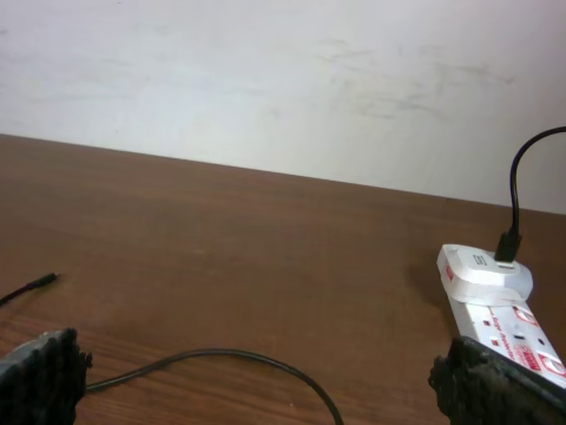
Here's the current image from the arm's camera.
Query: How far do you reckon the surface at 68,367 is from the surface at 374,83 (meters)? Digits only.
Result: 0.549
Query: Tell me which of the surface at 361,341 and the surface at 105,77 sits nearer to the lens.
Result: surface at 361,341
Query: What's the camera depth reading for the surface at 68,367 (meters)? Digits only.
Result: 0.087
